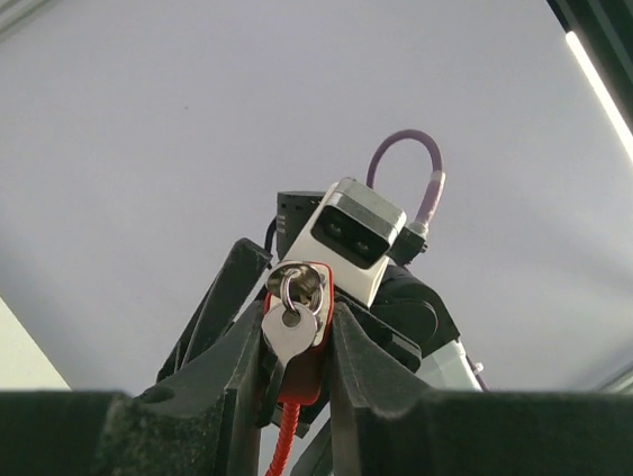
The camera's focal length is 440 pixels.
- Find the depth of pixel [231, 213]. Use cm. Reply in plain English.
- Seen from the camera, pixel [231, 213] lies at a depth of 69.6 cm.
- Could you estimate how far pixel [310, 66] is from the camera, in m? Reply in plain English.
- The distance from the camera to pixel [310, 66] is 0.695 m.
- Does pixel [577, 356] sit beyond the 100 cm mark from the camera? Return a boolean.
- false
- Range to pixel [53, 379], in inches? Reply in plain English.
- Pixel [53, 379] appears at a camera distance of 23.8 in.
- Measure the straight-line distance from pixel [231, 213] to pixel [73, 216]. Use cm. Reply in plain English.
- The actual distance between pixel [231, 213] and pixel [73, 216] is close to 24.7 cm.
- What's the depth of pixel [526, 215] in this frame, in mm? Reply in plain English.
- The distance from the camera to pixel [526, 215] is 720 mm.
